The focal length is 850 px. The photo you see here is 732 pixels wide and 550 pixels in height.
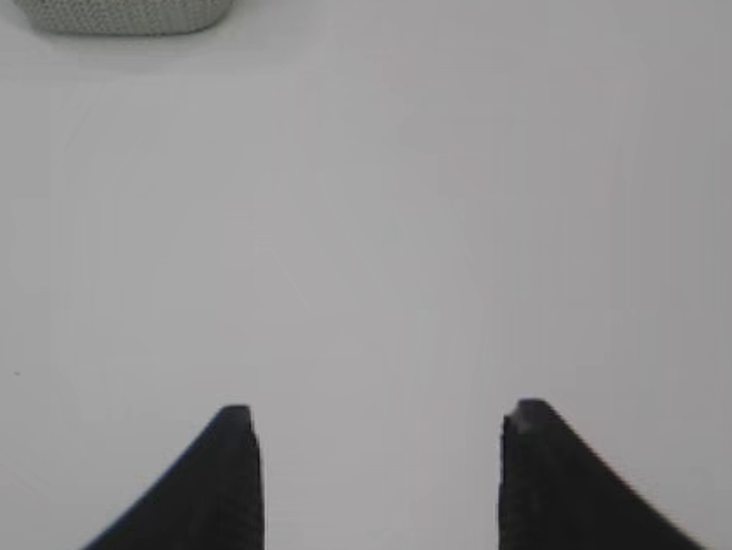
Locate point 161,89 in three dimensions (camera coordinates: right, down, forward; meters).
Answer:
(-0.115, -0.105, 0.478)

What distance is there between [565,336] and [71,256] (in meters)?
0.235

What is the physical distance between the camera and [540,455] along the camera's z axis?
0.099 meters

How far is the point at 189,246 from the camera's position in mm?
414

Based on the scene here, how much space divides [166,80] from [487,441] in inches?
10.78

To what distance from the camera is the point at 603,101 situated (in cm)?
47.6

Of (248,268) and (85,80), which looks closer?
(248,268)

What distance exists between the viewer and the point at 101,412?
364 millimetres

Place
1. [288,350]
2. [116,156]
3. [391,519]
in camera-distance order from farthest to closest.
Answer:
1. [116,156]
2. [288,350]
3. [391,519]

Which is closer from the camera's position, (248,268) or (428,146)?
(248,268)

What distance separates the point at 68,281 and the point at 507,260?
0.209 metres

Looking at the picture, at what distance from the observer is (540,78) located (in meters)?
0.486

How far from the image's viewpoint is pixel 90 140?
0.454 meters

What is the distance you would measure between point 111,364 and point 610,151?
10.85 inches

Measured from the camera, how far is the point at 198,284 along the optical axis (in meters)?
0.402

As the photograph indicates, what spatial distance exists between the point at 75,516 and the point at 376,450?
120 mm

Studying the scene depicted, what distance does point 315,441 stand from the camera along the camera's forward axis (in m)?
0.356

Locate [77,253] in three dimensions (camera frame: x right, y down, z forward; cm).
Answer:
(-13.8, -1.1, 41.1)

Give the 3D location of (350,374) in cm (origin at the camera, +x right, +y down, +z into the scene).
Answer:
(-0.7, 4.4, 37.5)

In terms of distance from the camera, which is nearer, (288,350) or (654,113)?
(288,350)

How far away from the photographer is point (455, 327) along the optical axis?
38.9 centimetres

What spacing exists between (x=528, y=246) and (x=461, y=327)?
0.060m

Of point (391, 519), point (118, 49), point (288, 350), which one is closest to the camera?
point (391, 519)
